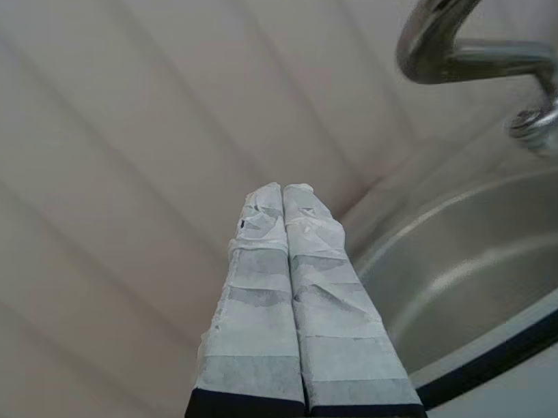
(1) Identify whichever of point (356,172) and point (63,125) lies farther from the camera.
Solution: point (356,172)
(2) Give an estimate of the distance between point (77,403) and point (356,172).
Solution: about 336 mm
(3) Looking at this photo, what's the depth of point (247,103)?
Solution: about 374 mm
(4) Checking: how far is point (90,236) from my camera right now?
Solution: about 339 mm
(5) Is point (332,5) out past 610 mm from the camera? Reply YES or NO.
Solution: NO
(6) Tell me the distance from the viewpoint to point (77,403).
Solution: about 369 mm
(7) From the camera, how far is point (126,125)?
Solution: about 331 mm
